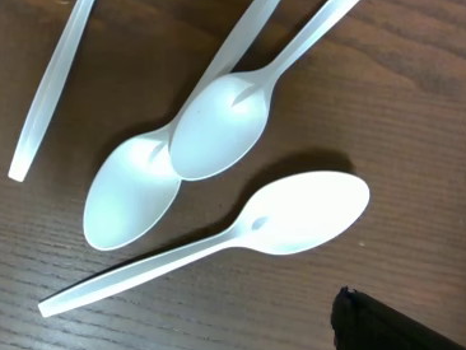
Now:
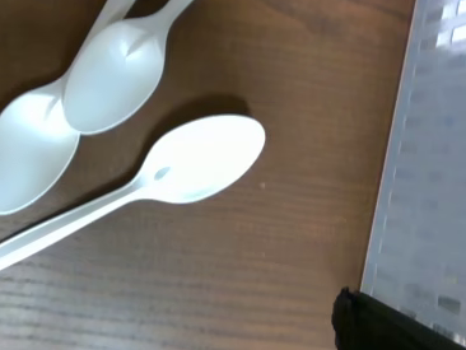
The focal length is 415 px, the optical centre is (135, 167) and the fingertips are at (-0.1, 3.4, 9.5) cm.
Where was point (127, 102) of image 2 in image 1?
[230, 151]
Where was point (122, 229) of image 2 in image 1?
[212, 274]
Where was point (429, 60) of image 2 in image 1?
out of view
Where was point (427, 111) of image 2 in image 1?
out of view
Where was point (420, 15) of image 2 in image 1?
out of view
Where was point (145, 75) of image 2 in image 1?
[249, 126]
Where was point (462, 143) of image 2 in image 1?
out of view
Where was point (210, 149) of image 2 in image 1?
[311, 204]
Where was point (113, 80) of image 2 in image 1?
[218, 129]
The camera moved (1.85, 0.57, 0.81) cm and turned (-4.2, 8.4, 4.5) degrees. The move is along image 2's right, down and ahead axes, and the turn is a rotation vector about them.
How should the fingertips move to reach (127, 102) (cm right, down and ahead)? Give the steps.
In image 1: (230, 151)
Lens distortion: small
Corrected for the turn = (230, 151) rotated by (4.2, -8.4, -4.5) degrees = (165, 116)
Disparity in x = 165 - 127 = 38 px
Pixels from centre = 165 - 135 = 30 px
Depth = (focal length · move right - pixels from centre · move ahead) / disparity = (415 · 1.85 - 30 · 0.81) / 38 = (767.75 - 24.3) / 38 = 743.45 / 38 = 19.6 cm
Right of the camera = (x - centre x) · depth / focal length = (127 - 135) · 19.6 / 415 = -0.4 cm
Down from the camera = (y - centre y) · depth / focal length = (102 - 167) · 19.6 / 415 = -3.1 cm
From the fingertips = (right, down, depth) - fingertips = (-0.4, -3.1, 19.6) - (-0.1, 3.4, 9.5) = (-0.3, -6.5, 10.1) cm
If I closed now, would that point be between the fingertips? no
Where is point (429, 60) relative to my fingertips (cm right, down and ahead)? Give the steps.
In image 1: out of view, so can't triangulate
Depth ≈ 20.7 cm
Right of the camera ≈ 14.9 cm
Down from the camera ≈ -5.4 cm
From the fingertips = (right, down, depth) - fingertips = (14.9, -5.4, 20.7) - (-0.1, 3.4, 9.5) = (15.0, -8.8, 11.2) cm
If I closed now, would that point be between the fingertips? no
